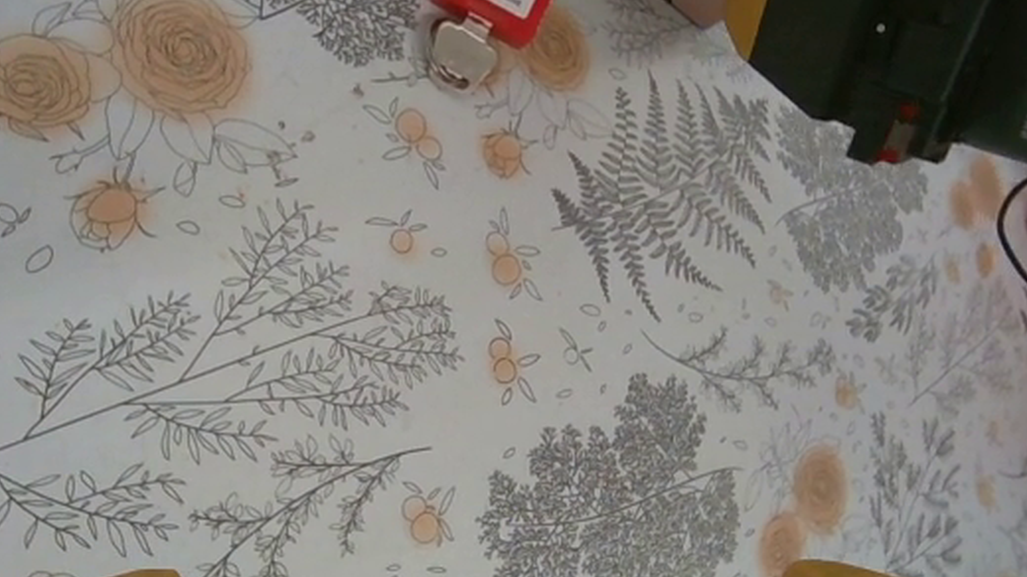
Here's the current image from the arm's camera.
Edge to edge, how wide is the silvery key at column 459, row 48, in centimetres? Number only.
2.4
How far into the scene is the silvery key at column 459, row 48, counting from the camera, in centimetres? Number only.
27.7
